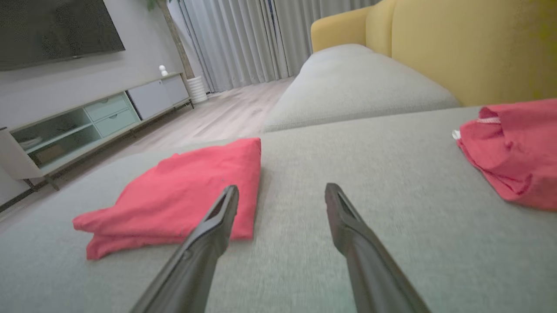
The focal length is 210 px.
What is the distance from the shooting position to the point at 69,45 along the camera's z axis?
5.911 ft

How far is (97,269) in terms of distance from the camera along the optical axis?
9.08 inches

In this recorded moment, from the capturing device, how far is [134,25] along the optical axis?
99.91 inches

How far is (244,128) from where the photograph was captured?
5.816 feet

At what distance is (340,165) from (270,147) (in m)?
0.14

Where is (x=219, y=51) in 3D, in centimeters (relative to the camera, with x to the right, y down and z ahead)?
(-99.3, -205.3, 357.8)

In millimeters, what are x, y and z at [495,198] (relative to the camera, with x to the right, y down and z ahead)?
(195, 23, 184)

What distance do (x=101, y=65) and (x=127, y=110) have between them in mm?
611

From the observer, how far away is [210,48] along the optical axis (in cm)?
357.3

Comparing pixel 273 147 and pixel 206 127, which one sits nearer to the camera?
pixel 273 147

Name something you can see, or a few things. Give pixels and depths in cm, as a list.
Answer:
- garment (183,195): 23.5 cm

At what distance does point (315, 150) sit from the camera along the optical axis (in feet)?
1.06

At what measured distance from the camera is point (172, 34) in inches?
116.34

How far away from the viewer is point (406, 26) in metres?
0.99

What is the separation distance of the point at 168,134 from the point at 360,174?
2.29 m

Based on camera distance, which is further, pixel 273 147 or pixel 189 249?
pixel 273 147

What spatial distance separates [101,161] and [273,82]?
254.8 centimetres

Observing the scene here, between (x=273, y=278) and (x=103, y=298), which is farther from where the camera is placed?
(x=103, y=298)
